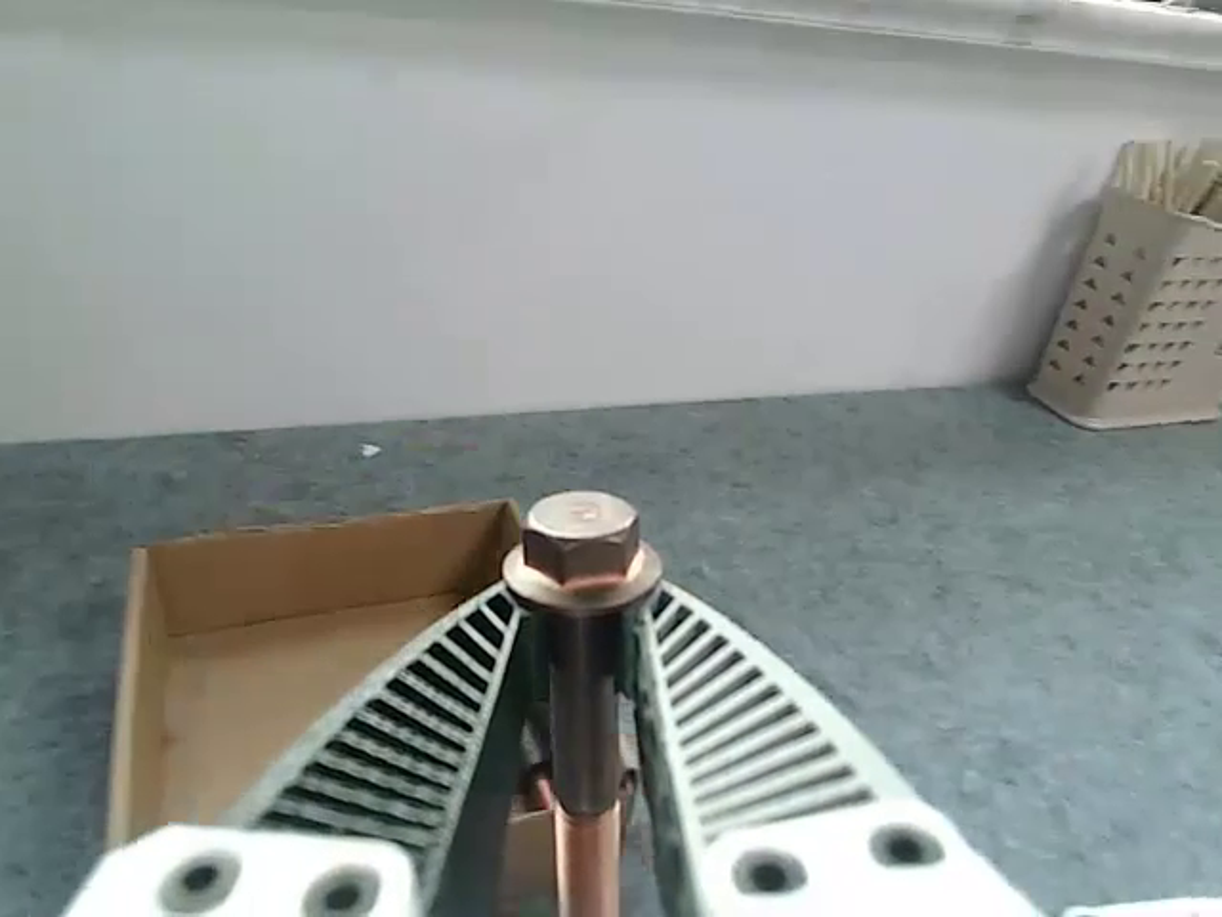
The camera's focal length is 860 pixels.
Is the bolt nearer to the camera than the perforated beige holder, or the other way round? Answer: The bolt.
